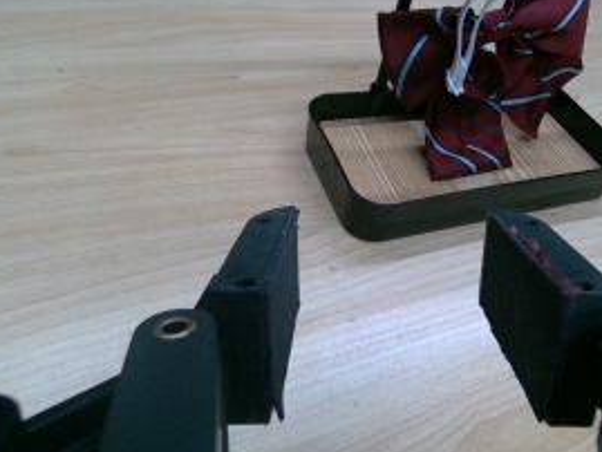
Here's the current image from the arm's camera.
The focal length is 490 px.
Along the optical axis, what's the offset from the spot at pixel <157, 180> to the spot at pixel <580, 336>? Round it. -21 centimeters.
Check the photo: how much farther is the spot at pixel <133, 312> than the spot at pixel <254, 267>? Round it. 14 centimeters.
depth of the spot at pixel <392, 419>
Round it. 20 centimeters.
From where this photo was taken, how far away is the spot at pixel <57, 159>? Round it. 28 centimeters.
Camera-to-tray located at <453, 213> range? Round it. 27 centimeters.
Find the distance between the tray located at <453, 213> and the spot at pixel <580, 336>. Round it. 20 centimeters.
